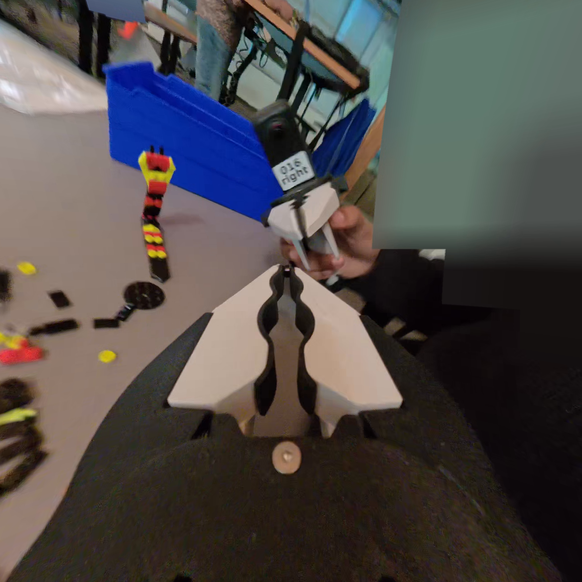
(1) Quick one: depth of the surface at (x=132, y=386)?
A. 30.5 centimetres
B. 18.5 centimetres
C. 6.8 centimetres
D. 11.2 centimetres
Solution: C. 6.8 centimetres
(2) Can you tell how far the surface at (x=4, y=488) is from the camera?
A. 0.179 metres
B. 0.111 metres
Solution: B. 0.111 metres
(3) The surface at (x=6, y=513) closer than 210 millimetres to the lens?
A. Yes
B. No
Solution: A. Yes
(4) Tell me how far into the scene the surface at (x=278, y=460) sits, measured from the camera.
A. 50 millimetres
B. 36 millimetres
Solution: A. 50 millimetres
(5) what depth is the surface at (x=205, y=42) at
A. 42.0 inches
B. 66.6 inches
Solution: B. 66.6 inches
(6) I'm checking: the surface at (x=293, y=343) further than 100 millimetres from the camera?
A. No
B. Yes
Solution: B. Yes
